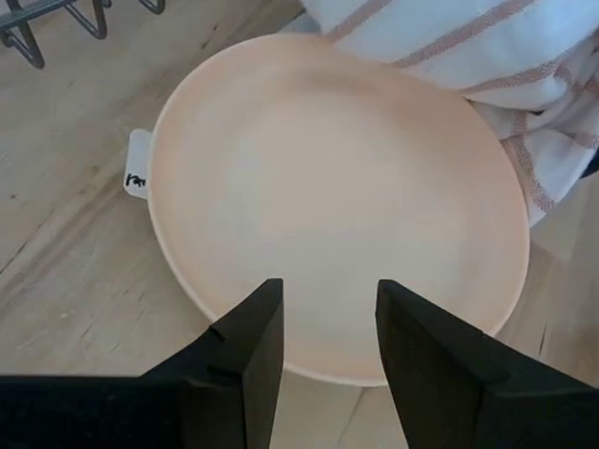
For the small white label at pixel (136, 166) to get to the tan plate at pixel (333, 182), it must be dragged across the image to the right.
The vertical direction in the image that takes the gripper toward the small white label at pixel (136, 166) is up.
